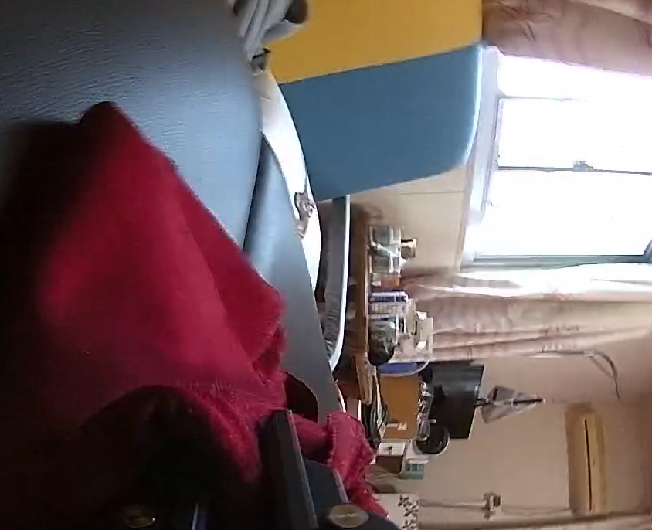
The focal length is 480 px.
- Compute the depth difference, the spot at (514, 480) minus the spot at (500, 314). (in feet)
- 3.6 ft.
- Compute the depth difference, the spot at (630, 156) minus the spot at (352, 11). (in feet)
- 2.2 ft.
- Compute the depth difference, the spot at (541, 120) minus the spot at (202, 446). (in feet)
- 4.3 ft.
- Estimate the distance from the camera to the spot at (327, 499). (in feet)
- 0.3 ft.
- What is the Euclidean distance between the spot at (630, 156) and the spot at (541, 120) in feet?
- 1.5 ft.
